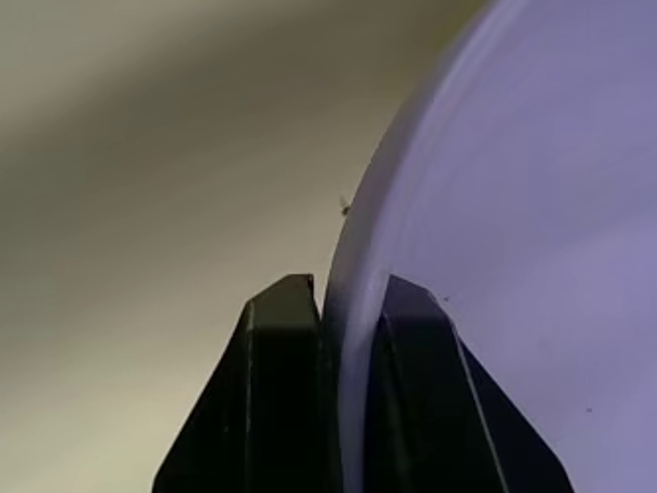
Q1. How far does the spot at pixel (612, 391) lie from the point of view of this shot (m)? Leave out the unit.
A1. 0.137

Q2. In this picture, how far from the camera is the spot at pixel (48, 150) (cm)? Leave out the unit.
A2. 23.3

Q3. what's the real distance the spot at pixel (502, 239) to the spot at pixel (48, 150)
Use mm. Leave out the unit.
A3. 160

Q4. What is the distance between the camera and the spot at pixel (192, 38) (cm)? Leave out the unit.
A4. 24.7

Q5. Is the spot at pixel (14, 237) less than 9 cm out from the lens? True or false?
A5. false

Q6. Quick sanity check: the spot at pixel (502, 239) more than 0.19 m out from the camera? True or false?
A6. false

